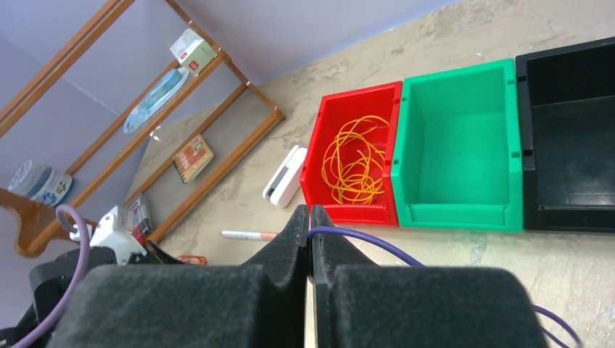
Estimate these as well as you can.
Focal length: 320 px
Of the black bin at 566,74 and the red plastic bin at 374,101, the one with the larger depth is the red plastic bin.
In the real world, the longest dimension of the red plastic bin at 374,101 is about 18.2 cm.
